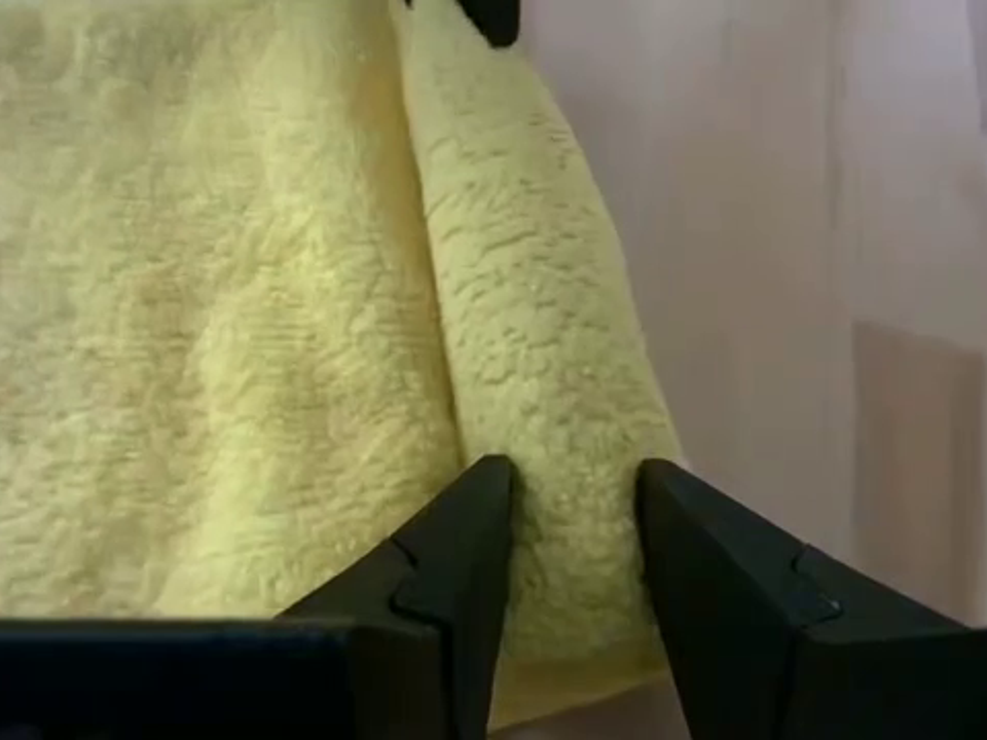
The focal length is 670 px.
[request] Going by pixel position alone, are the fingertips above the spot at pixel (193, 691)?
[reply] yes
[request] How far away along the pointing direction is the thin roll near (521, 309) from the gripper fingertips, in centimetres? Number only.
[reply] 0.7
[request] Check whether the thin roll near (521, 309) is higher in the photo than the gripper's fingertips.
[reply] yes
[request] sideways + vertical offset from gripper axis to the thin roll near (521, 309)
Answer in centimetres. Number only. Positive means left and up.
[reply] (+1.1, +2.9)
